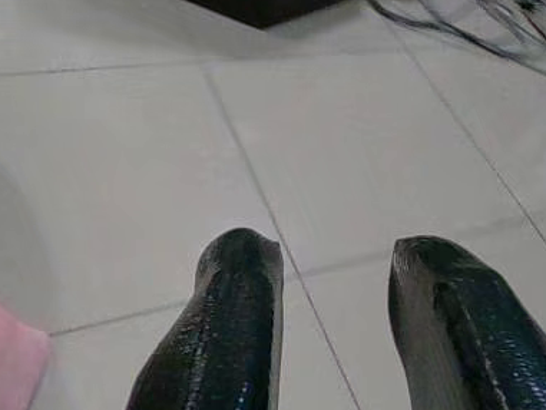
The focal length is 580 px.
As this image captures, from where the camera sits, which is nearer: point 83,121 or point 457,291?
point 457,291

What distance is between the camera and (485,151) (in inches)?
48.29

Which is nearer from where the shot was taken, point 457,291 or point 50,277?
point 457,291

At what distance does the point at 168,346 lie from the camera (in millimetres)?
67

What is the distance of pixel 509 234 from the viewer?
1.098 meters

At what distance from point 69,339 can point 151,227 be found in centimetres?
21.6

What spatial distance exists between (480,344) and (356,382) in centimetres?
84.8

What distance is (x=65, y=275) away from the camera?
0.873 meters

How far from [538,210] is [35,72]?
1.009 m

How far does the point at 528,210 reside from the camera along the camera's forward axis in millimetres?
1150

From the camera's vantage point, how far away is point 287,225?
1.002m

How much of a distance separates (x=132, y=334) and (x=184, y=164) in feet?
1.068

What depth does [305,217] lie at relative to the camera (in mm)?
1020

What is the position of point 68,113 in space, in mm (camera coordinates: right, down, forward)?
(-363, -161, 1044)

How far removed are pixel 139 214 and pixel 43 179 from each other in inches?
6.49

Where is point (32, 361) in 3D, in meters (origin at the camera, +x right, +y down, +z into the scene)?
(-0.312, 0.204, 0.761)

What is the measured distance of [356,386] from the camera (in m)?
0.864

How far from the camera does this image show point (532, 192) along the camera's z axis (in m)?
1.182

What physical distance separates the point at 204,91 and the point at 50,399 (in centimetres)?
63.6

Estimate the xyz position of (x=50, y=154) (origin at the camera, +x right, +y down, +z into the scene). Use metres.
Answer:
(-0.372, -0.085, 0.987)
